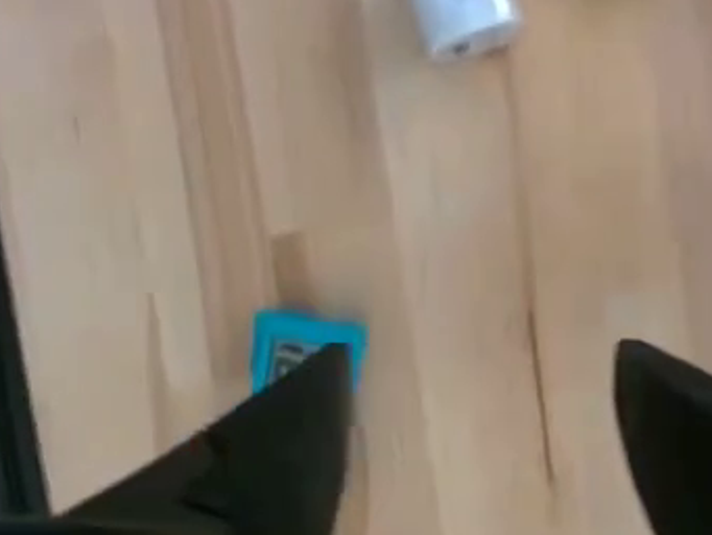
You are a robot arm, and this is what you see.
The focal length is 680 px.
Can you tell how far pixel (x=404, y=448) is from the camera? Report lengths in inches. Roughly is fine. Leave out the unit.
9
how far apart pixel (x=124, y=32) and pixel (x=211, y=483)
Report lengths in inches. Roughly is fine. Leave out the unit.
9
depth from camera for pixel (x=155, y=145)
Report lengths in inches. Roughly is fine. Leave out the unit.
10
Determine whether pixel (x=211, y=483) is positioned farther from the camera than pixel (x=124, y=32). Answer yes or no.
No
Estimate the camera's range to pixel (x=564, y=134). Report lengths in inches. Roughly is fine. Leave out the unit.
9
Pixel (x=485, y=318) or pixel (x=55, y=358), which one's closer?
pixel (x=485, y=318)
